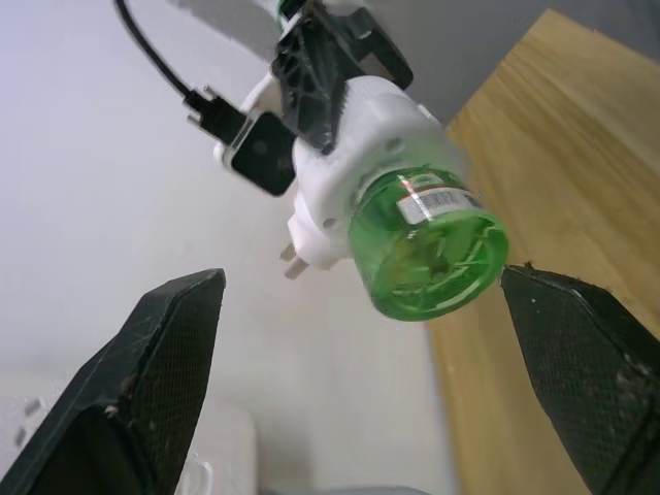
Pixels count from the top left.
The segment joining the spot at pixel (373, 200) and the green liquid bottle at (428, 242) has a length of 2.0 cm.
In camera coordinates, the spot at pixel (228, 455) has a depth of 21.4 cm.
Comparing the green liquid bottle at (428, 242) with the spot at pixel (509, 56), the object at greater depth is the spot at pixel (509, 56).
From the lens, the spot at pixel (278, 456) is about 25.2 cm away.
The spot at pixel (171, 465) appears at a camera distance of 6.7 cm.
